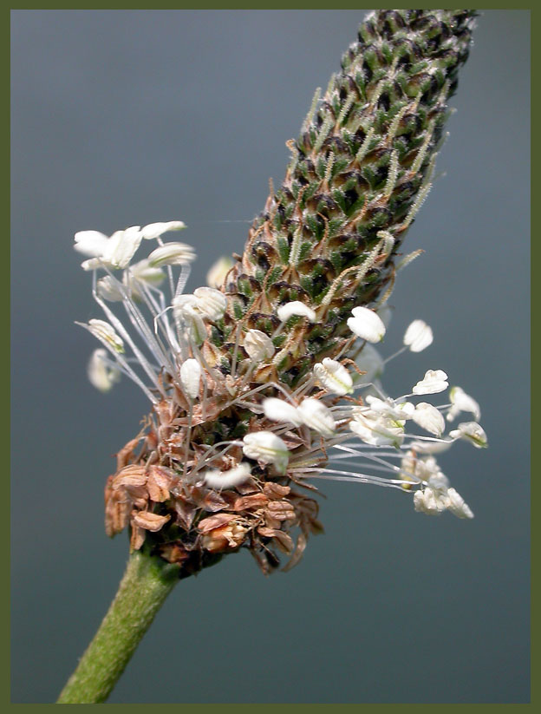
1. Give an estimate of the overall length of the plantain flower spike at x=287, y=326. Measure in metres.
0.027 metres
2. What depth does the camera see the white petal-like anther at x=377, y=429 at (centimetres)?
4.5 centimetres
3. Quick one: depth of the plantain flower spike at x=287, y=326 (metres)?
0.045 metres
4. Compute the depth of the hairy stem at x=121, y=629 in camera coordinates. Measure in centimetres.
4.7 centimetres
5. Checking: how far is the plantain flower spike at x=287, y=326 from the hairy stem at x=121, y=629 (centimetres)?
1.6 centimetres
